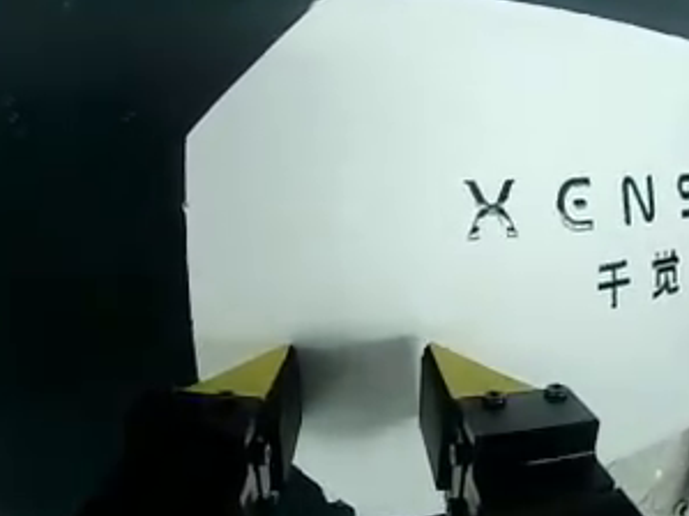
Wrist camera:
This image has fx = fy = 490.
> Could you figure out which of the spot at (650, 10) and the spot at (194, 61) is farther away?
The spot at (650, 10)
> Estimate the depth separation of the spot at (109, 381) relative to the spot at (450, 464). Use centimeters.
Approximately 6.8cm
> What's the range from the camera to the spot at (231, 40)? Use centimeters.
Approximately 14.5cm
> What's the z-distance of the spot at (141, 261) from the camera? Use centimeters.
Approximately 15.2cm
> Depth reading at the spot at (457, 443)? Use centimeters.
Approximately 8.3cm
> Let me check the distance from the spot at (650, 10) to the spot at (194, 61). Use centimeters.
Approximately 20.6cm
